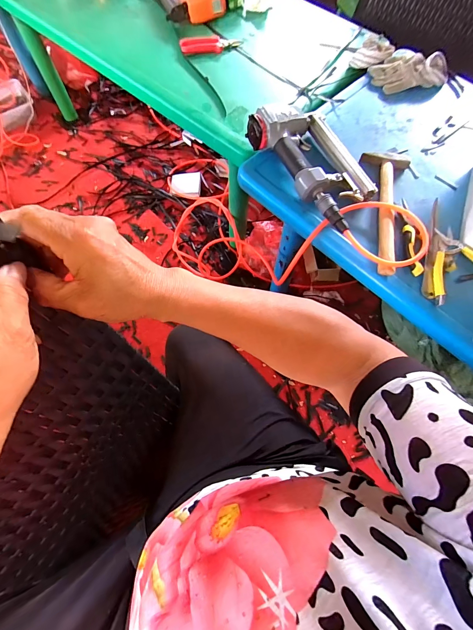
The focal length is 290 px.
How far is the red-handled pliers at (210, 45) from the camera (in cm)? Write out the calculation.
Opposite edges: (179, 47), (241, 43)
Real span parallel to the image plane ≈ 15.7 cm
Span in pixels = √((241 − 179)² + (47 − 43)²) = 62 px
Depth = focal length × real span / span in pixels = 290 × 15.7 / 62 = 73.4 cm
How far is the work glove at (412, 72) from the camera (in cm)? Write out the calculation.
Opposite edges: (368, 76), (446, 63)
Real span parallel to the image plane ≈ 18.6 cm
Span in pixels = √((446 − 368)² + (76 − 63)²) = 79 px
Depth = focal length × real span / span in pixels = 290 × 18.6 / 79 = 68.3 cm
